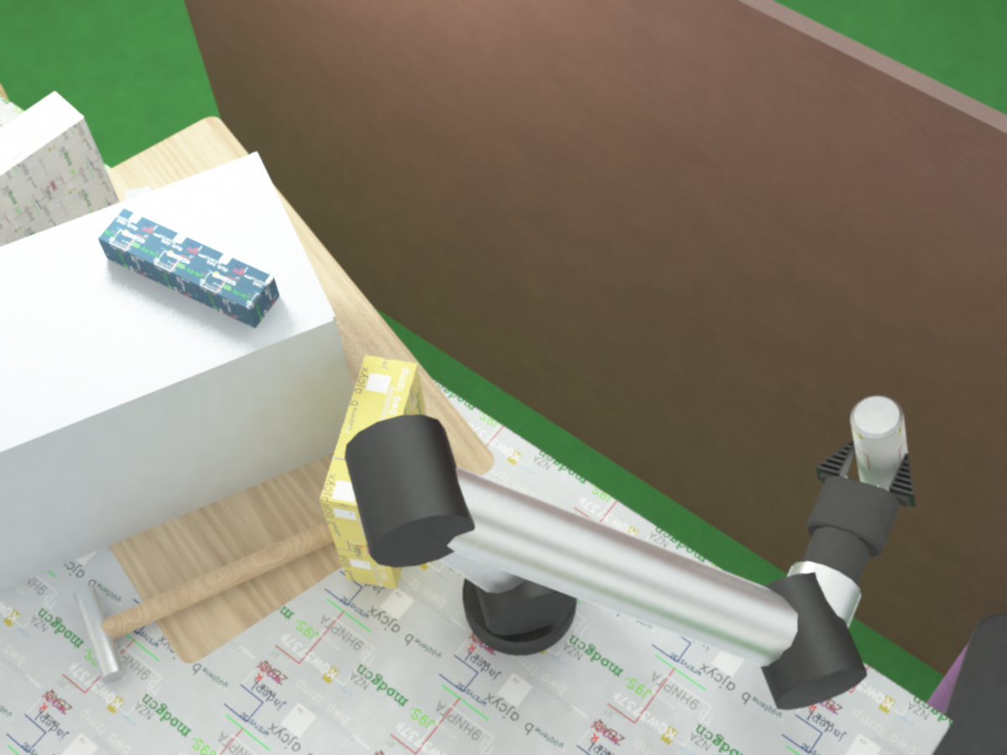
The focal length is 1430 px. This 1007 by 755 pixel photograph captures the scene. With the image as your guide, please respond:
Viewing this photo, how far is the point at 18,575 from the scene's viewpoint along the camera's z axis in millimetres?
1617

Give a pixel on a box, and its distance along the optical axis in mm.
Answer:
(190, 267), 1477 mm

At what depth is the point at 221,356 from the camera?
146.3 cm

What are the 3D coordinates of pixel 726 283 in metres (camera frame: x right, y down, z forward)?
(0.290, -0.123, 1.853)

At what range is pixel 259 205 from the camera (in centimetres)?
156.2

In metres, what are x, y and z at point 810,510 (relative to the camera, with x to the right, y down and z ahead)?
(0.465, 0.202, 2.161)

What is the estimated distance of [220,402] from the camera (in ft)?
4.964

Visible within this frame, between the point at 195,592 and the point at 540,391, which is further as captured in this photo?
the point at 540,391

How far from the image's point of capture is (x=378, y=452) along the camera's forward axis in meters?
1.264

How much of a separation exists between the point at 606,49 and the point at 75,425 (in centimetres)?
73.3

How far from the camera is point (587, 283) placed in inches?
82.21

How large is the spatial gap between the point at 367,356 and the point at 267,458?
0.698 ft

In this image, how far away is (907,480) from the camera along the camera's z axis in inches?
58.19

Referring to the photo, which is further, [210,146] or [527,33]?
[210,146]

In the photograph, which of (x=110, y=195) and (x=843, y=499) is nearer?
(x=843, y=499)

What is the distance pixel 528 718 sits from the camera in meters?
1.529

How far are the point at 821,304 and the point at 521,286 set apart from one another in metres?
0.602

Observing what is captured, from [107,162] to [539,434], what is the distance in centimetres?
107.7
